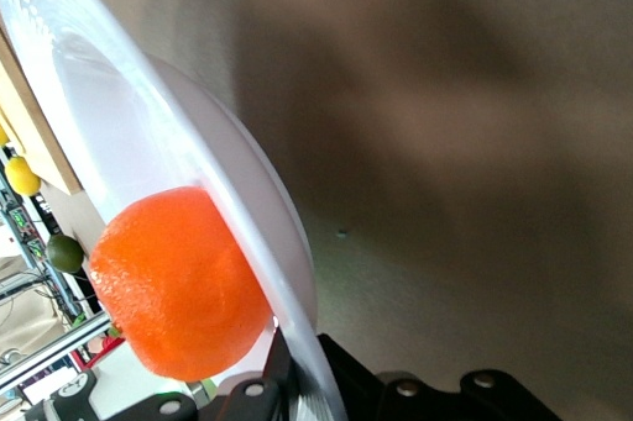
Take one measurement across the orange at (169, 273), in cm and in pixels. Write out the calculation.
Actual size ≈ 6.7 cm
Endpoints: (130, 204), (225, 370)
Size in the image = √((225 - 130)² + (370 - 204)²) = 191 px
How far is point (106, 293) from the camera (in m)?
0.16
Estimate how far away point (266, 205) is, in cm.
13.4
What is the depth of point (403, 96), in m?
0.14
